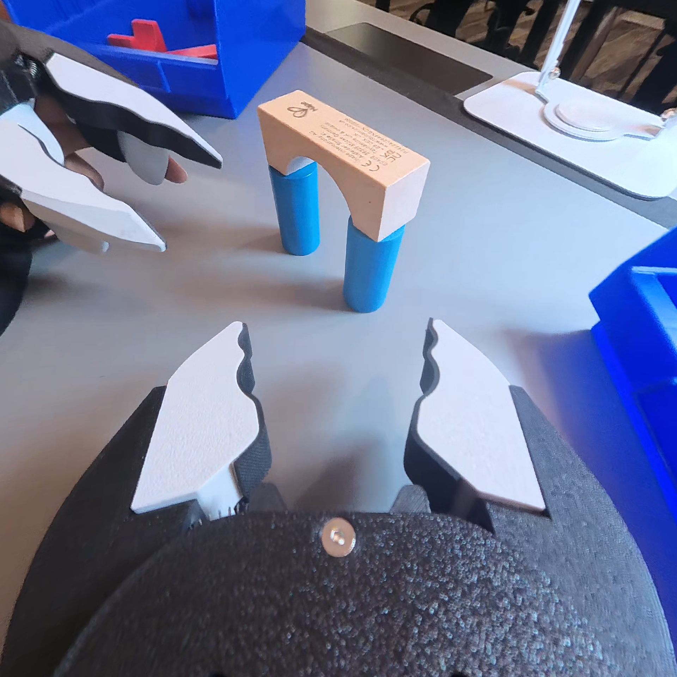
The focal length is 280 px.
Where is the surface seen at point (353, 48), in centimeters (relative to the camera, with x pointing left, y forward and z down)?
(-2.2, 41.0, -41.9)

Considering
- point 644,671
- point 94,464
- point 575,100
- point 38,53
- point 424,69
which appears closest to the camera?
point 644,671

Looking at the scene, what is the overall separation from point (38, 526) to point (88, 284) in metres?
0.147

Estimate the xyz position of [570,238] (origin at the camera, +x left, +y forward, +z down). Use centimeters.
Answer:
(-19.0, 23.3, -8.2)

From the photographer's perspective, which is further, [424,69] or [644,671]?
[424,69]

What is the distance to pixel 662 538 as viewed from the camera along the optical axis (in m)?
0.135

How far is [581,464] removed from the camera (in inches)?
2.57

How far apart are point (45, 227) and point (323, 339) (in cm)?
21.2

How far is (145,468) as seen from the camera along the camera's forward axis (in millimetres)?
65

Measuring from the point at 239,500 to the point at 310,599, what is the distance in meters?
0.035

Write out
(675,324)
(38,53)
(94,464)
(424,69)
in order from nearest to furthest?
1. (94,464)
2. (675,324)
3. (38,53)
4. (424,69)

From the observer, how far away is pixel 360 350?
181 mm

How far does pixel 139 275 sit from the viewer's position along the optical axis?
0.671 feet

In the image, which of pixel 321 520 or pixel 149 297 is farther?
pixel 149 297

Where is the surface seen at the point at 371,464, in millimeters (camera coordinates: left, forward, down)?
(-17, 149, 66)

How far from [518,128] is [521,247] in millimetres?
179

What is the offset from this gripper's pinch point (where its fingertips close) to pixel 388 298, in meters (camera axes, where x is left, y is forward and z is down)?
(-0.035, 0.056, -0.020)

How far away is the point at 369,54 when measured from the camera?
40.1cm

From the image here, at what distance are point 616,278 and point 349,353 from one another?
0.497ft

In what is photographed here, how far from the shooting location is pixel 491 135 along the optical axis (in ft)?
1.006

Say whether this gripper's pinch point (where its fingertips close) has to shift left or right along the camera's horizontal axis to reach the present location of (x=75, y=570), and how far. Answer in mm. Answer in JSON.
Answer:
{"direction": "left", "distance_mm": 45}

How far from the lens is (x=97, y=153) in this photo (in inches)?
10.85

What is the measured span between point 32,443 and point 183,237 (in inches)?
6.25

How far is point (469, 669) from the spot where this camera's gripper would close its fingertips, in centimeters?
12.0

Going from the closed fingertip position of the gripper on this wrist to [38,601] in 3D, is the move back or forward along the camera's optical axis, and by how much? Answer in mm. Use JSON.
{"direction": "back", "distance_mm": 99}

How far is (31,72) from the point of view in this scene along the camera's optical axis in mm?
152
